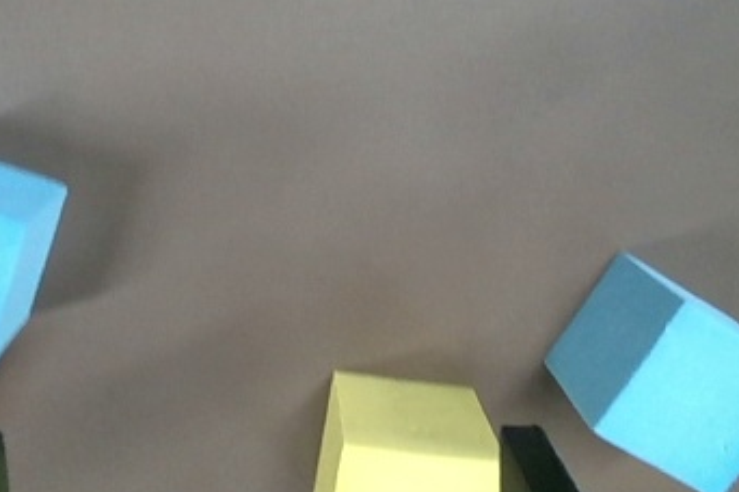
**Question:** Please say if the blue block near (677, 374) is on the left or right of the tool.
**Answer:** right

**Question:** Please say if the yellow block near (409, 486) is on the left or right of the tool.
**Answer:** right

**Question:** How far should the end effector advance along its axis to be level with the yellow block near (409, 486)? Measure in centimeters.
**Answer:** 13.3 cm

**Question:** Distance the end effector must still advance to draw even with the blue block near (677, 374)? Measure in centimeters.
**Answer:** 13.4 cm

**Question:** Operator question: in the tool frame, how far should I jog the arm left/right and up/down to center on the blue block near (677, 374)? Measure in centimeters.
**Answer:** right by 14.6 cm; down by 4.2 cm

